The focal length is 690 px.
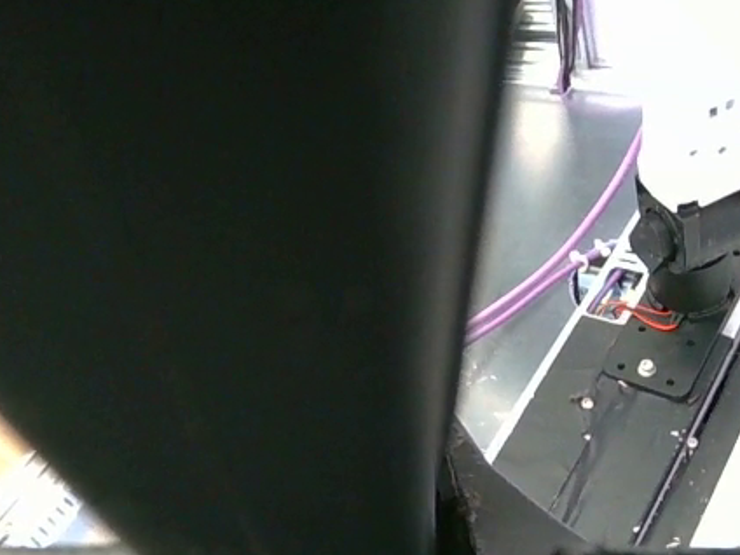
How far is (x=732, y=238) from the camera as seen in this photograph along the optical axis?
45.3 centimetres

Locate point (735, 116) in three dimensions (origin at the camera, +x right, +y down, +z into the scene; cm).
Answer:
(21.4, -9.4, 39.5)

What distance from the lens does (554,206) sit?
0.692 meters

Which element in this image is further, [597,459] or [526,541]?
[597,459]

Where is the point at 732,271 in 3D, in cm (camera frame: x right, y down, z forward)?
(29.5, -0.5, 54.2)

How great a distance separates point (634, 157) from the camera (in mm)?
685

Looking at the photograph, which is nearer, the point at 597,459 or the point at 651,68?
the point at 651,68

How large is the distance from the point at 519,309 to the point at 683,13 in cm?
31.7

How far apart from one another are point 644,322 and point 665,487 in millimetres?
145

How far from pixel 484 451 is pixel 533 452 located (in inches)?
1.58

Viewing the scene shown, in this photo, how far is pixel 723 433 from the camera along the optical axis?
476 millimetres

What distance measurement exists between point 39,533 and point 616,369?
0.561 m

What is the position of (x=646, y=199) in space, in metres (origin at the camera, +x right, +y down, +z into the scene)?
(0.189, -0.053, 0.463)

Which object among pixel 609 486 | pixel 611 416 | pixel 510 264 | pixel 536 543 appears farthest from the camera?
pixel 510 264

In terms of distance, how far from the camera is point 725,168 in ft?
1.372

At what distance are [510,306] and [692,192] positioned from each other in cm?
22.6

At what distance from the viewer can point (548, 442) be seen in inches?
20.38

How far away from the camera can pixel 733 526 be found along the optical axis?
0.430m

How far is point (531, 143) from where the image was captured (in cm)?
77.1

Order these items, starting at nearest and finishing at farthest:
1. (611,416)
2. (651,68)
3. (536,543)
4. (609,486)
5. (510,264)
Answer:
(536,543)
(651,68)
(609,486)
(611,416)
(510,264)

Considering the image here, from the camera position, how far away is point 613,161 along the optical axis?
2.312 ft

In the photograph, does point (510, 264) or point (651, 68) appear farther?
point (510, 264)

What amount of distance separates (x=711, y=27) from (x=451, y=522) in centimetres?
36.0
